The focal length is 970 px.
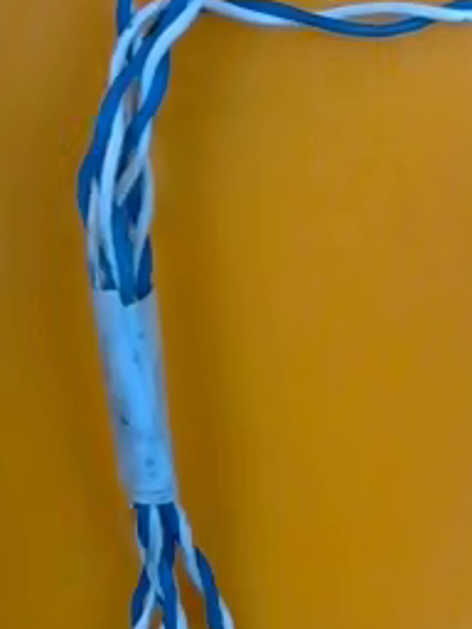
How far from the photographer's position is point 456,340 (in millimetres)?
106

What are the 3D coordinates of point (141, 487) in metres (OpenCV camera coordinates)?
(-0.010, 0.018, 0.103)

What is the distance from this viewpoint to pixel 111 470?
109 mm

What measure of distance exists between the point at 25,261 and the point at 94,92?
0.020 meters

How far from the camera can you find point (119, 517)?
0.109m

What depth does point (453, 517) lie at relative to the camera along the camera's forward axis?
0.109 meters

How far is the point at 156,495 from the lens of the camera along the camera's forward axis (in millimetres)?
104

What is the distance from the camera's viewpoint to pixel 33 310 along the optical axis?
0.348ft

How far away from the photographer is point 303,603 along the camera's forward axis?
0.110 meters

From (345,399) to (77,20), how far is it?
0.163ft

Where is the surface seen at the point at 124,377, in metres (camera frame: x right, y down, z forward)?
(-0.011, 0.006, 0.099)

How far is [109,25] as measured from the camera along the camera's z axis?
0.333ft

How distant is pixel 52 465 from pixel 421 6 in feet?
0.209

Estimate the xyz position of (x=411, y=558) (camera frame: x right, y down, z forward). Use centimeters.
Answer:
(2.0, 2.7, 10.9)

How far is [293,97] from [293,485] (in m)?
0.042

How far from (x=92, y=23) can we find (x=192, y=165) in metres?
0.018

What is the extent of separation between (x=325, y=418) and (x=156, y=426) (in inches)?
0.75

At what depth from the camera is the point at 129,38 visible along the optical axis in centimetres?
10.0
